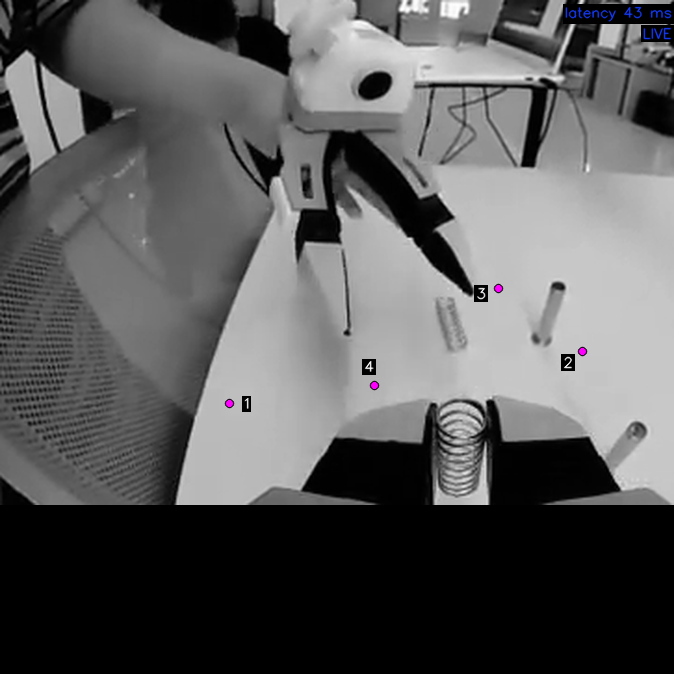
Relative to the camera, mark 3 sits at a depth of 13.2 inches.
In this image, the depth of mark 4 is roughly 10.4 inches.
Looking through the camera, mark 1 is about 10.3 inches away.
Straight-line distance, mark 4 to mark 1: 4.1 inches.
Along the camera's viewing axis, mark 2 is 10.2 inches out.
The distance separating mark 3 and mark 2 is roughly 3.9 inches.
